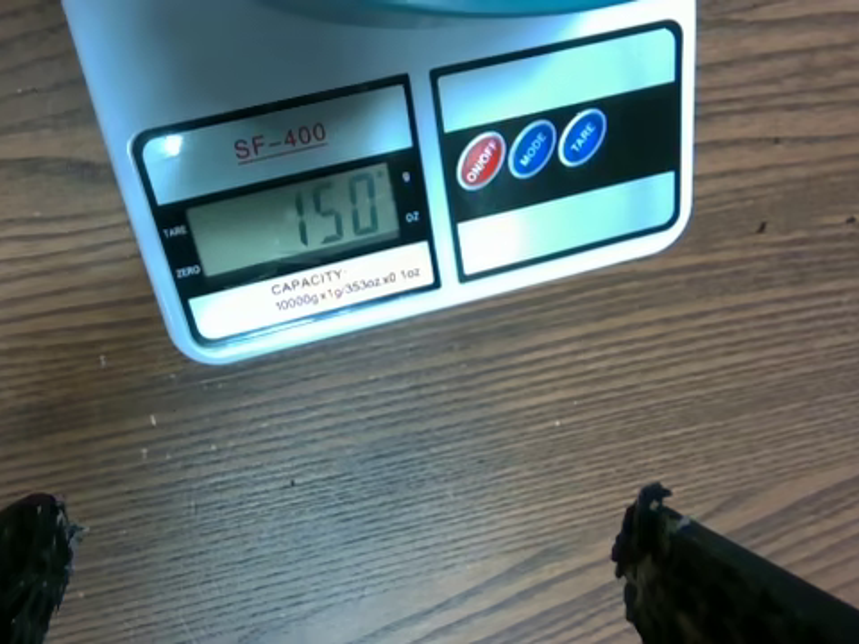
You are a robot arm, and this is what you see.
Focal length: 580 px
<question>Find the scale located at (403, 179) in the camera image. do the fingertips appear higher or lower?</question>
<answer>lower</answer>
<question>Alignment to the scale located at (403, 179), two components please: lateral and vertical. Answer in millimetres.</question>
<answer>right 14 millimetres, up 39 millimetres</answer>
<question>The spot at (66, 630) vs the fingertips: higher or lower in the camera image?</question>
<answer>lower</answer>
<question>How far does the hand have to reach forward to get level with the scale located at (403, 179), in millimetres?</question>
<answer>81 millimetres</answer>
